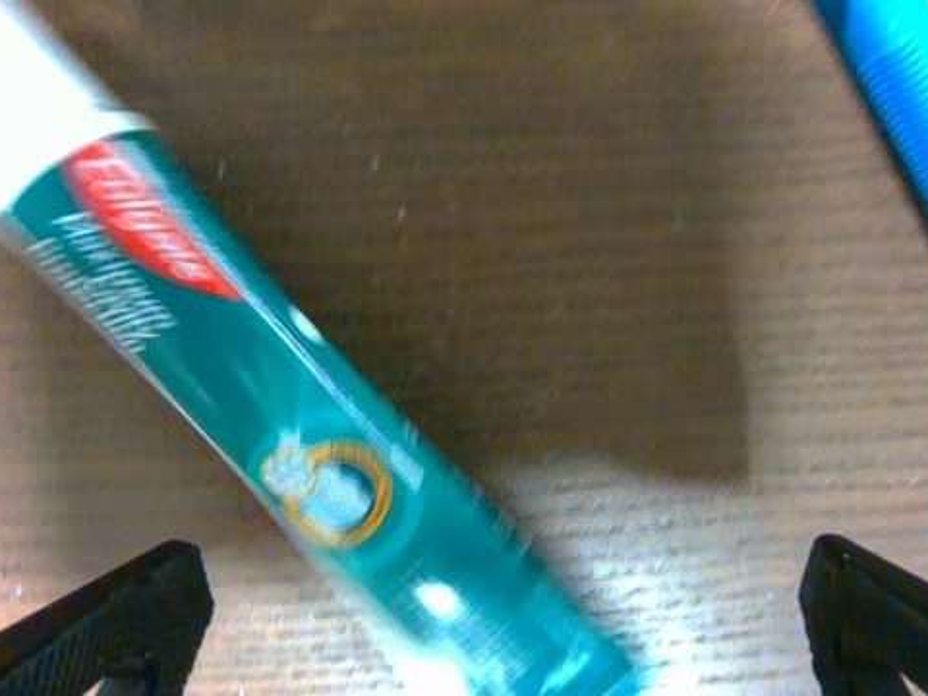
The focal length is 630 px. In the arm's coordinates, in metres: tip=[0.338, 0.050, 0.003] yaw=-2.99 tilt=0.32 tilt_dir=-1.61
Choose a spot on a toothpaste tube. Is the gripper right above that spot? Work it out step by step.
Toothpaste tube: pixel (87, 202)
Going straight down, the gripper lands at: (485, 572)
Error right in the image ≈ -0.053 m
Error up in the image ≈ 0.055 m
Image right, in the arm's axes = (cos(yaw), sin(yaw)) = (cos(-2.99), sin(-2.99)) = (-0.989, -0.151)
Image up, in the arm's axes = (-sin(yaw), cos(yaw)) = (0.151, -0.989)
Move = error right × image right + error up × image up = -0.053 × (-0.989, -0.151) + 0.055 × (0.151, -0.989) = (0.061, -0.046) m
Goal = tip + move = (0.338, 0.050) + (0.061, -0.046) = (0.399, 0.004) m
Length of the move = √(0.061² + (-0.046)²) = 0.076 m
Lined up (within 0.02 m)? 0.076 ≥ 0.02, so no
